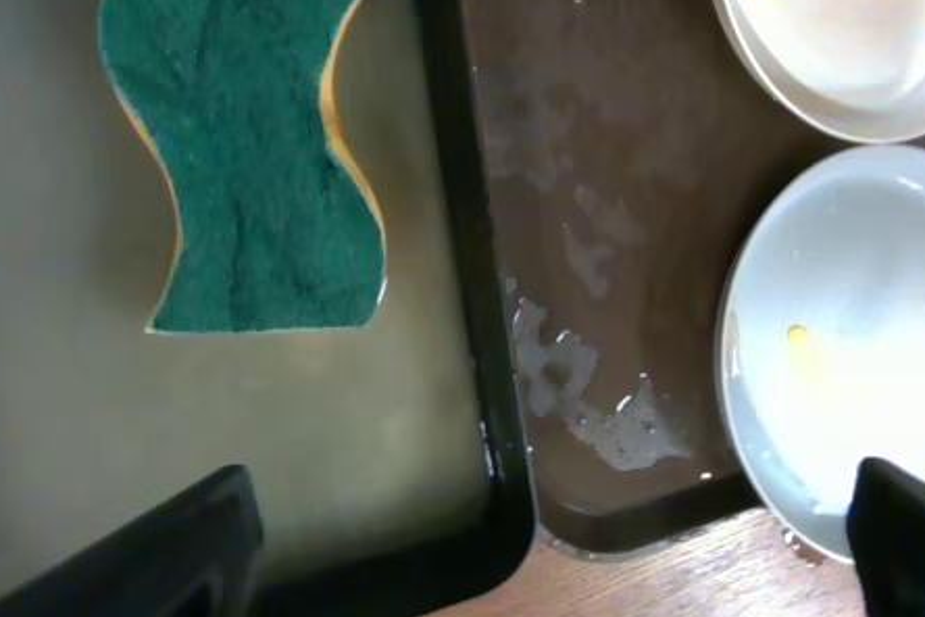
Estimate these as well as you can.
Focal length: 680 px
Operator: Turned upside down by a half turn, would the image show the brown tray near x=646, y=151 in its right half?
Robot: no
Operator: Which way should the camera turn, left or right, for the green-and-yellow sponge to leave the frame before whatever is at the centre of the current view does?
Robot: right
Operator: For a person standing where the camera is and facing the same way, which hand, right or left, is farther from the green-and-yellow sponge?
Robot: right
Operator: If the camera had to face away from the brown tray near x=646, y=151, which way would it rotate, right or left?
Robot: left
